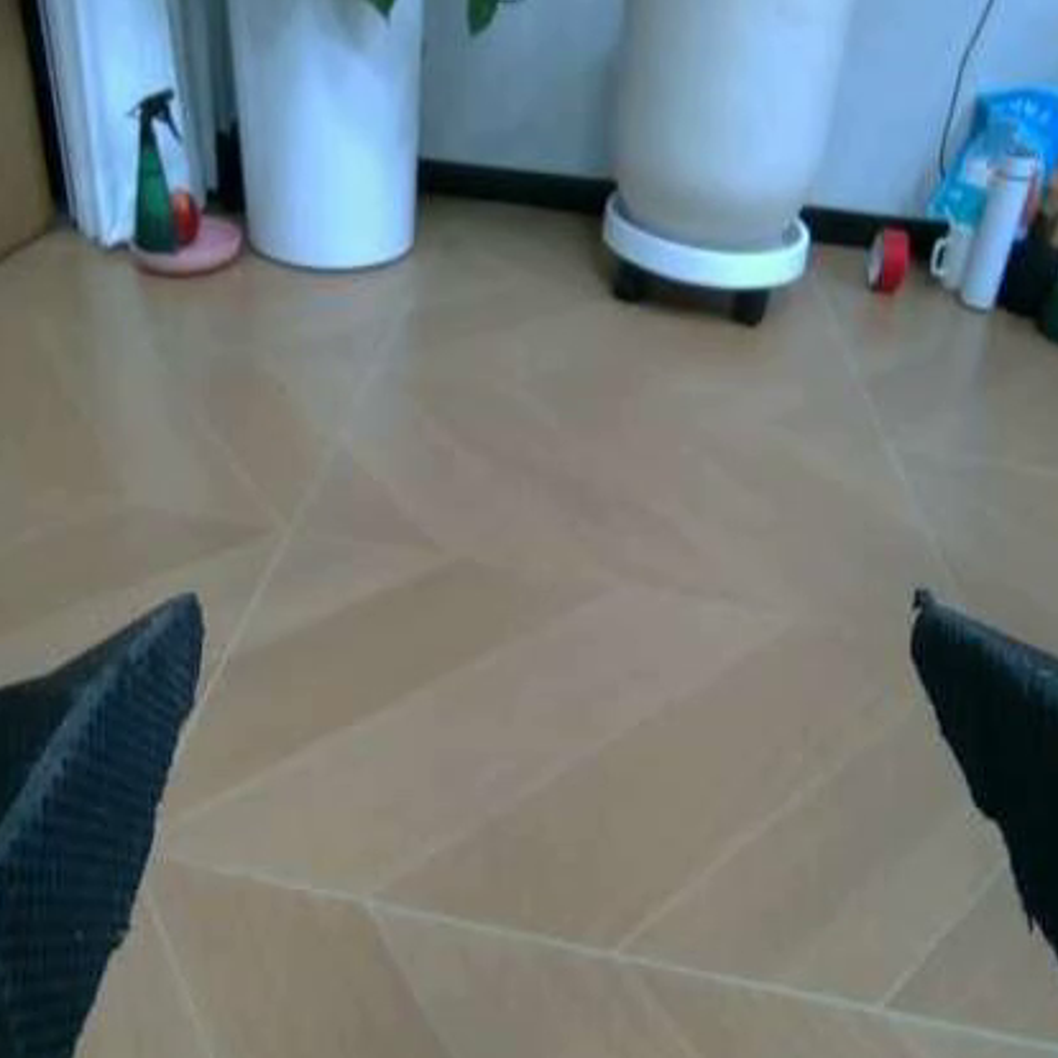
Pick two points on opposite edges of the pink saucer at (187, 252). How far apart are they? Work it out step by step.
Physical span ≈ 20.6 cm
Edges: (144, 270), (239, 231)
Apparent span = √((239 − 144)² + (270 − 231)²) = 103 px
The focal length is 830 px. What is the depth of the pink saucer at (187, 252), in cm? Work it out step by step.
Distance from the camera = focal length × physical span / apparent span = 830 × 20.6 / 103 = 166.0 cm
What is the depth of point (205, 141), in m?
1.87
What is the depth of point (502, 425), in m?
1.24
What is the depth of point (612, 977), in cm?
63.8
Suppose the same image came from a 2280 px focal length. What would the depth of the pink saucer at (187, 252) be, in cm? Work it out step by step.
Distance from the camera = focal length × physical span / apparent span = 2280 × 20.6 / 103 = 456.0 cm
